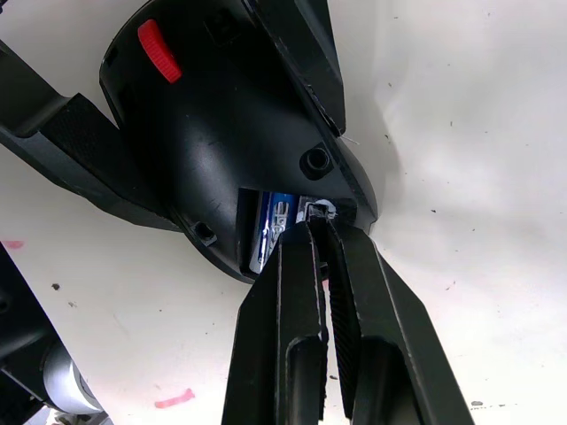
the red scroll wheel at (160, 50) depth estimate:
9.9 cm.
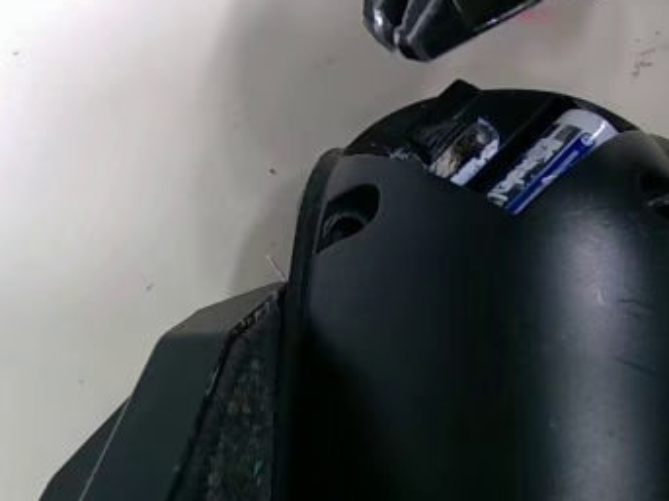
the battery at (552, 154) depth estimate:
9.6 cm.
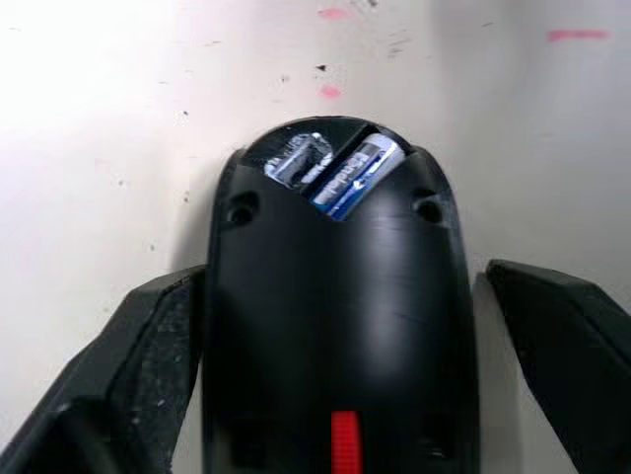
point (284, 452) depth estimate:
7.0 cm.
